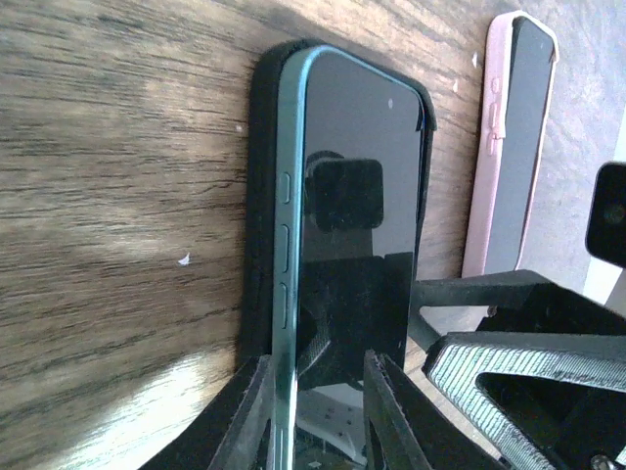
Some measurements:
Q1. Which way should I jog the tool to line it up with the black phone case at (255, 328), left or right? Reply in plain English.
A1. To grasp the black phone case at (255, 328), the jaws have to slide left.

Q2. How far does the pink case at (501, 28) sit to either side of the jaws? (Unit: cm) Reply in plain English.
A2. The lateral offset of the pink case at (501, 28) from the gripper fingertips is 8.8 centimeters to the right.

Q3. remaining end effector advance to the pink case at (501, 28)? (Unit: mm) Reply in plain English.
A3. In the pointing direction, the distance still to close between the jaws and the pink case at (501, 28) is 137 millimeters.

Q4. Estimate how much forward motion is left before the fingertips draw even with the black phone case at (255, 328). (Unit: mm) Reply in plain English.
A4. Measured along the approach axis, the fingertips are short of the black phone case at (255, 328) by 14 millimeters.

